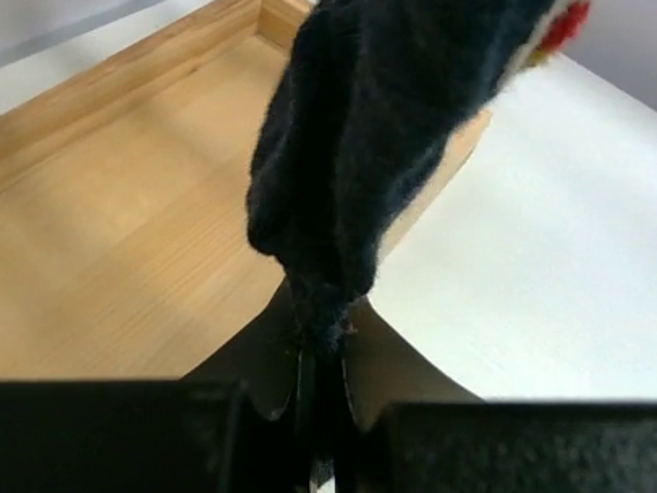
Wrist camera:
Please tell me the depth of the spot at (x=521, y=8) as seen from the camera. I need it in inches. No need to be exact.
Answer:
2
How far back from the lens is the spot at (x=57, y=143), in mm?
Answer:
428
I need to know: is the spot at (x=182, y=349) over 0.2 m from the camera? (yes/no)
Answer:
Yes
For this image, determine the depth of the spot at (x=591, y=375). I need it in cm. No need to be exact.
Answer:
43
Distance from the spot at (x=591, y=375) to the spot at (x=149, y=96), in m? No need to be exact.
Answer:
0.38
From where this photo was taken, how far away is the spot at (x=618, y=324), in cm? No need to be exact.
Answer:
46
